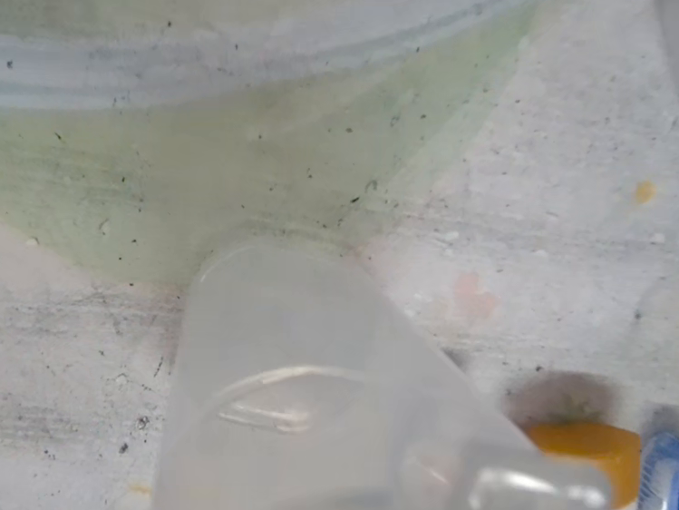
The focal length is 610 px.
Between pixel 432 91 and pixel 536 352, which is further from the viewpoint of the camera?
pixel 536 352

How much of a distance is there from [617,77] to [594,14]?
0.02 meters

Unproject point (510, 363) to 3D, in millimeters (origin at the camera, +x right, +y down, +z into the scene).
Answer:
(55, 35, 217)

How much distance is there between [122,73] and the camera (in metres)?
0.17

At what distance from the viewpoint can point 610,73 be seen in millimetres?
200

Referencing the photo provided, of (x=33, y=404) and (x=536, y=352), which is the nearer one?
(x=33, y=404)

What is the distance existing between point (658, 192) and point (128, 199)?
0.539ft

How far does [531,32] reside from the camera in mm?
192

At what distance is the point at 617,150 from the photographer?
20.6cm

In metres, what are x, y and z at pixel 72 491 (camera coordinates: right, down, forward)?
(-0.093, 0.077, 0.195)

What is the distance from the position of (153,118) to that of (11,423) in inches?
4.14

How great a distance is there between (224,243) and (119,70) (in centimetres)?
5.6

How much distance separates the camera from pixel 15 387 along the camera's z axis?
0.598 feet

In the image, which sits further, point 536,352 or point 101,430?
point 536,352

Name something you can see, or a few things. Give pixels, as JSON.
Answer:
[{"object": "clear plastic cup", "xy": [291, 419]}]

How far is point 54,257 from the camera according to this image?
176mm

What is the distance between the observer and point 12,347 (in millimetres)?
179

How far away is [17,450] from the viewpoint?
18.7cm
